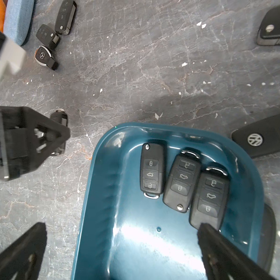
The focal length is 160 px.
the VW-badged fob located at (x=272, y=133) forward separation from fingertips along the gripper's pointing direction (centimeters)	8.5
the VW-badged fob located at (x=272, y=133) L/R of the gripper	right
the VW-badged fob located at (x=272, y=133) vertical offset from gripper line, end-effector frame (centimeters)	up by 2.2
